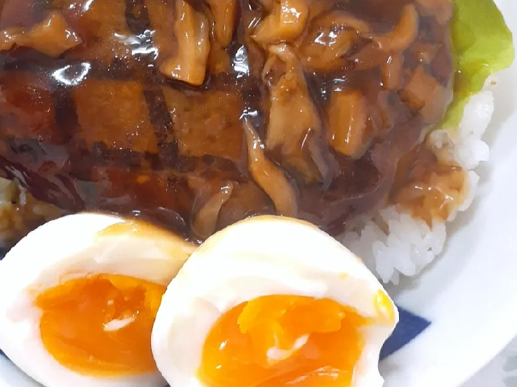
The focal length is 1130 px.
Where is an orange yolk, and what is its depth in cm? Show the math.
Position in the image: (283, 351)
Endpoints: (202, 362), (362, 341)
Span in the image = sqrt((362 - 202)^2 + (362 - 341)^2) = 161 px
Real span ≈ 3.3 cm
Depth = focal length * real span / span in the image = 1130 * 3.3 / 161 = 23.2 cm
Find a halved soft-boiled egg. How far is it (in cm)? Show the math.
Position in the image: (273, 328)
Endpoints: (152, 332), (393, 326)
Span in the image = sqrt((393 - 152)^2 + (332 - 326)^2) = 241 px
Real span ≈ 4.9 cm
Depth = focal length * real span / span in the image = 1130 * 4.9 / 241 = 23.0 cm
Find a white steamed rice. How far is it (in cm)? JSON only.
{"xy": [375, 237], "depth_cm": 26.9}
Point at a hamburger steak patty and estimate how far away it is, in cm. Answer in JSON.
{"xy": [215, 58], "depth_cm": 23.9}
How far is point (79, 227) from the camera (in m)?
0.231
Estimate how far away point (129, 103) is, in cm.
23.9
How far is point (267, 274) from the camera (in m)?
0.222
